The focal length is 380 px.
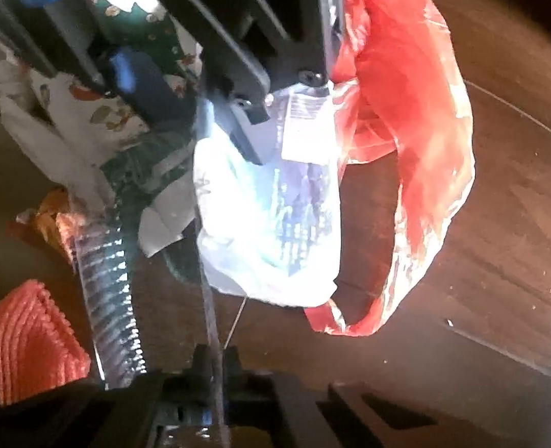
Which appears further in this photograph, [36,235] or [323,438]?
[36,235]

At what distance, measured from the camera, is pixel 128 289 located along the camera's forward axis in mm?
195

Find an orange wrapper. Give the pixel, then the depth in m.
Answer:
(58,225), 0.180 m

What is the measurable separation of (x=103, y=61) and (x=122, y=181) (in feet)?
0.29

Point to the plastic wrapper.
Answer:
(277,204)

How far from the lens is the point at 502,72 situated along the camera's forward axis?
0.21 meters

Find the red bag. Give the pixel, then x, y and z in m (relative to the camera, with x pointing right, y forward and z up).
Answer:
[405,123], at (0.067, 0.181, 0.052)

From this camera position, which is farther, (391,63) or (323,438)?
(391,63)

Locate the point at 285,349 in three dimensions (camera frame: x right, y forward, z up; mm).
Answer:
(7, 200, -68)

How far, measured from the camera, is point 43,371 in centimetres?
17.6

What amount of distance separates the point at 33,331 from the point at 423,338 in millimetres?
226

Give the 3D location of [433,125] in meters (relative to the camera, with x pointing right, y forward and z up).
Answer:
(0.080, 0.174, 0.050)

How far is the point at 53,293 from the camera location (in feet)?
0.68

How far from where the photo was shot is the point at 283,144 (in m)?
0.16

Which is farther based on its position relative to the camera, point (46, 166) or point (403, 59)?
point (46, 166)

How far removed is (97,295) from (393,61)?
194mm

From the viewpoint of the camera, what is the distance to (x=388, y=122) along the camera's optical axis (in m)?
0.19

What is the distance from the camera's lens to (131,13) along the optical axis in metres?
0.19

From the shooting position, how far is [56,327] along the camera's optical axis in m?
0.19

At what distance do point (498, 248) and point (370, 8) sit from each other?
149mm
